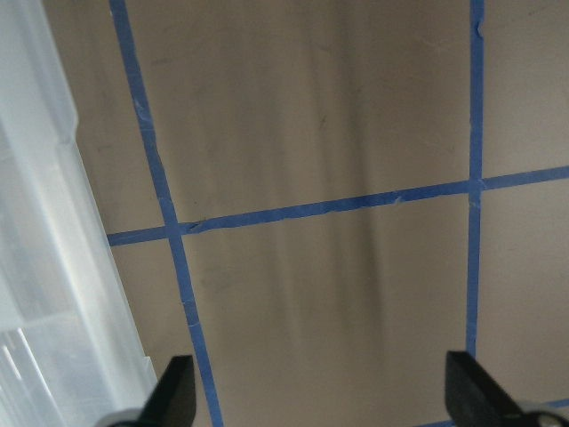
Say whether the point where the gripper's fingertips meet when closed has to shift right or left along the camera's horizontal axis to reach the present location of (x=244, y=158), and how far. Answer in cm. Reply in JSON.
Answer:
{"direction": "left", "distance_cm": 4.1}

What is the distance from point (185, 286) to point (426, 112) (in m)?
0.225

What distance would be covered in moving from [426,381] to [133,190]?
0.305 m

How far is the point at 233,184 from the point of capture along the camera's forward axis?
30.3 cm

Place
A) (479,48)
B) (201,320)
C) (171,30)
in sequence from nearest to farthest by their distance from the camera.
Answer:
(171,30)
(479,48)
(201,320)

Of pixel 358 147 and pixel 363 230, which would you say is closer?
pixel 358 147

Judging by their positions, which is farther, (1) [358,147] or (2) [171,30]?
(1) [358,147]

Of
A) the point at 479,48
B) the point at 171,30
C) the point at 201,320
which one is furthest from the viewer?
the point at 201,320

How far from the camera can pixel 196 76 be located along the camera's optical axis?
0.275 m

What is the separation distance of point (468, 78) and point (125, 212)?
0.865ft

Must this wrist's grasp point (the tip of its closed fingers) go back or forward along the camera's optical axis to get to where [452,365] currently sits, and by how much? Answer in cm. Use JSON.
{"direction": "back", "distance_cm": 2.2}

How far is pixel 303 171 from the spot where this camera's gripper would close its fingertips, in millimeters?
169

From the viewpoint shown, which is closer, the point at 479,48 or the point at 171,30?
the point at 171,30

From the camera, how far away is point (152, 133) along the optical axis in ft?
0.937

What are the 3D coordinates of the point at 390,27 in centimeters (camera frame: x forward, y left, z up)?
(27.6, -7.0, 12.6)

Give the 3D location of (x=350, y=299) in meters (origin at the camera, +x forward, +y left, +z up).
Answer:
(0.344, -0.054, -0.070)

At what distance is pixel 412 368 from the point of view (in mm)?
374

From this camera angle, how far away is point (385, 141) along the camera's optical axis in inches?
11.88

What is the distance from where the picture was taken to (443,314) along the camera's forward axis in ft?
1.169

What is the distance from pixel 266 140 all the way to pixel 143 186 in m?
0.094

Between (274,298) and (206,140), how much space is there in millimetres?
137

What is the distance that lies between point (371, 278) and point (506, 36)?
201 mm

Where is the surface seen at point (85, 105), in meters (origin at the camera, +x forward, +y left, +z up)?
(0.275, 0.133, 0.073)

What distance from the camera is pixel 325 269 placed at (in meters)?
0.333

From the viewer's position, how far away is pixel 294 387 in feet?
1.214

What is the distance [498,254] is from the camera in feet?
1.119

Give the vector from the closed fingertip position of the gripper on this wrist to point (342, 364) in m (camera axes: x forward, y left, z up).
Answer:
(0.205, -0.038, -0.075)
